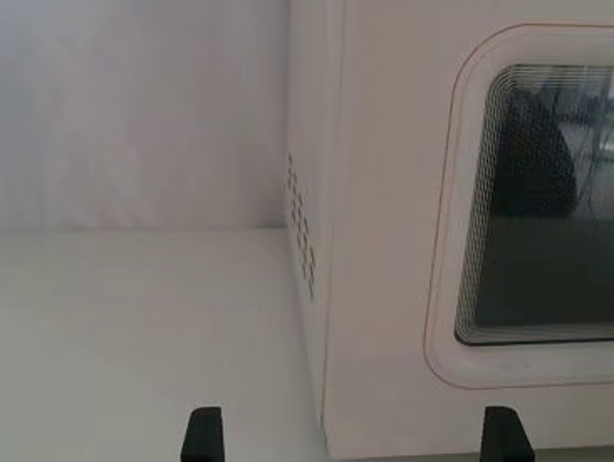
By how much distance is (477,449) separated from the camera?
1.042 feet

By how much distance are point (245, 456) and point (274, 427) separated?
26 millimetres

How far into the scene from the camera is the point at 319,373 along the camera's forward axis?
0.318 metres

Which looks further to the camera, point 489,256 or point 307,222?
point 307,222

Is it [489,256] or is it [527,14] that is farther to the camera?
[489,256]

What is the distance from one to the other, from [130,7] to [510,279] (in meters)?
0.357

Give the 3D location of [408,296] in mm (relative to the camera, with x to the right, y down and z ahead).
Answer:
(43, 27, 281)

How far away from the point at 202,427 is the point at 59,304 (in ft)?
1.066

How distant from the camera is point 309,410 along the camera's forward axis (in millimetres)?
385

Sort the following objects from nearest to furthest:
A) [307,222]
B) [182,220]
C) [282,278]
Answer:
[307,222]
[282,278]
[182,220]

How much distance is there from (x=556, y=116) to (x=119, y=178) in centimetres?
38.7

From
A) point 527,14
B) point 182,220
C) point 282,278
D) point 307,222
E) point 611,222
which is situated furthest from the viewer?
point 182,220

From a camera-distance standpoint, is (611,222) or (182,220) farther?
(182,220)

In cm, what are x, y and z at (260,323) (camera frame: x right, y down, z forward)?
(-3.1, 6.2, 45.8)

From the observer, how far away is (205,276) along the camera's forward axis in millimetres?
508

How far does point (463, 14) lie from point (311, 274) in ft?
0.570

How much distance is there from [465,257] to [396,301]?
0.112 ft

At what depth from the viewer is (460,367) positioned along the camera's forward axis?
299 mm

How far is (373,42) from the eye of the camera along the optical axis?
235 mm

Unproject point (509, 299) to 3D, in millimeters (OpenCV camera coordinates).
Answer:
(89, 30, 294)

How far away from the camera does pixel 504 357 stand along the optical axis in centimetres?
30.2

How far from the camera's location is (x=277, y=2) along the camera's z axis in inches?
19.77

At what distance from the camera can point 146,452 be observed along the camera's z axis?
1.147ft
